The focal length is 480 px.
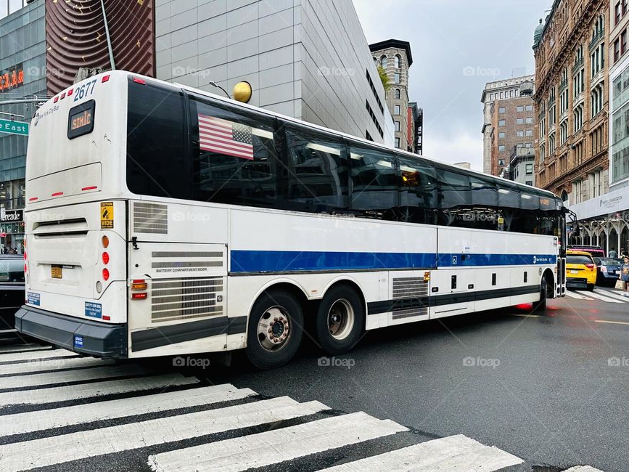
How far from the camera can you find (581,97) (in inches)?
2056

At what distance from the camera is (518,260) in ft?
40.4

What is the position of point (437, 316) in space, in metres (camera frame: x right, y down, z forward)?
(2.42, 1.59, 9.46)

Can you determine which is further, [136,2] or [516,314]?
[136,2]

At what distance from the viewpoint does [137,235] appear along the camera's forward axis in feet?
16.8

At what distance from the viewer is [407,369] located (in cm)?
678

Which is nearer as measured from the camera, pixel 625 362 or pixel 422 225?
pixel 625 362

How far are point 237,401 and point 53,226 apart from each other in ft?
10.4

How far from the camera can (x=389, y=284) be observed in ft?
27.6

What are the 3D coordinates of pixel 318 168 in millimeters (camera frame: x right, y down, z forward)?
(66, -1010, 7234)

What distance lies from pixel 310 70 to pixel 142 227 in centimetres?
2006

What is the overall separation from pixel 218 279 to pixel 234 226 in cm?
70

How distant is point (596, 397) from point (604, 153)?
47364 mm

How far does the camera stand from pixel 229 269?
5.94 meters

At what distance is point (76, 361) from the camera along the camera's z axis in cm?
701

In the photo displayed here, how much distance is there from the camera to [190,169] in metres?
5.60

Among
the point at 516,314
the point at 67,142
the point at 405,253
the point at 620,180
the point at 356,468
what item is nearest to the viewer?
the point at 356,468

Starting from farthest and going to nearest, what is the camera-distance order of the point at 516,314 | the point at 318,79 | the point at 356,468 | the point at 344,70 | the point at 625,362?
the point at 344,70
the point at 318,79
the point at 516,314
the point at 625,362
the point at 356,468

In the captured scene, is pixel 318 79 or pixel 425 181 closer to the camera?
pixel 425 181

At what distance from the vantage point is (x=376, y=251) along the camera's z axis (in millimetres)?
8148

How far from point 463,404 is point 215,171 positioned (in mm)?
3906

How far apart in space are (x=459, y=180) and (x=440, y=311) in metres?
2.89

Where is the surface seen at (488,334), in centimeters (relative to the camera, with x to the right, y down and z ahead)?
(358, 202, 982)
